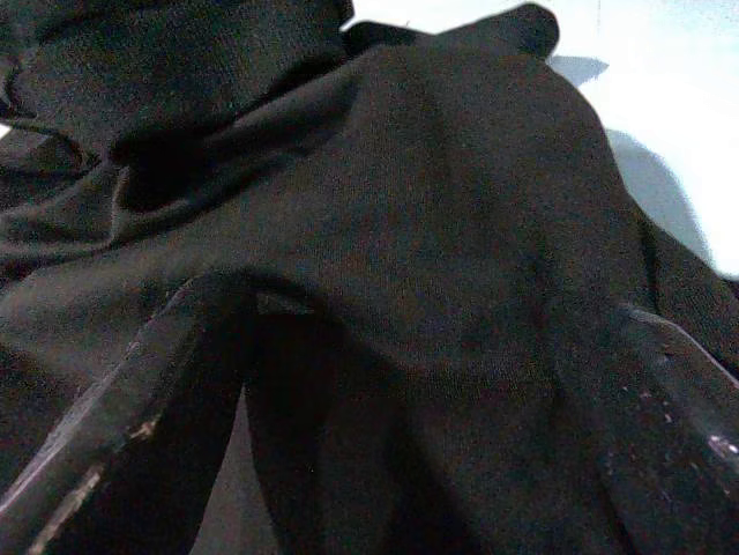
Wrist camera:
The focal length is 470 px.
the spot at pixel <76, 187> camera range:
117 mm
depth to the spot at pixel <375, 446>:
94 mm
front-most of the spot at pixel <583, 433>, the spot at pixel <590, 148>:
the spot at pixel <583, 433>
